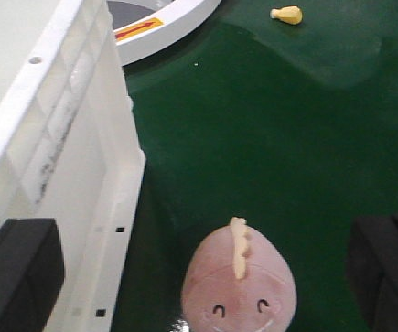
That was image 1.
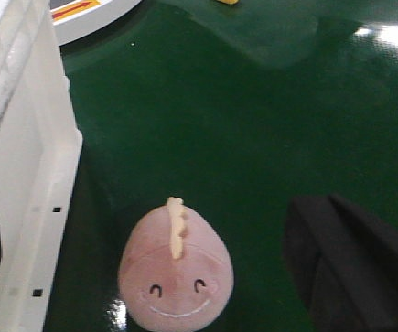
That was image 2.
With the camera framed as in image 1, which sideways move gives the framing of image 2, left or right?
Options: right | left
right
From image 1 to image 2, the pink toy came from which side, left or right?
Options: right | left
right
